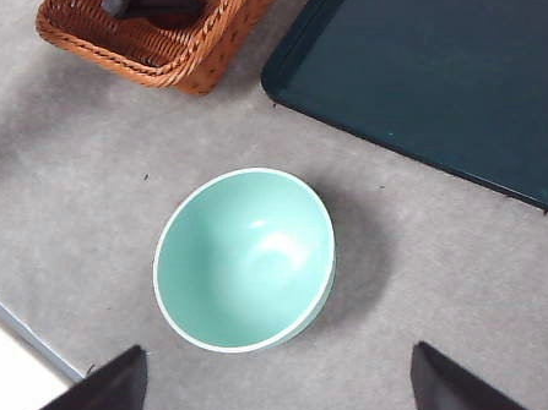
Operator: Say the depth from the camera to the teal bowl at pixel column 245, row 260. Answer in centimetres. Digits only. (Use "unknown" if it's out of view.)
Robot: 40
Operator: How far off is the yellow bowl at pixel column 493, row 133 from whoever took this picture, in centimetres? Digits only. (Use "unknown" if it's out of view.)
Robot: unknown
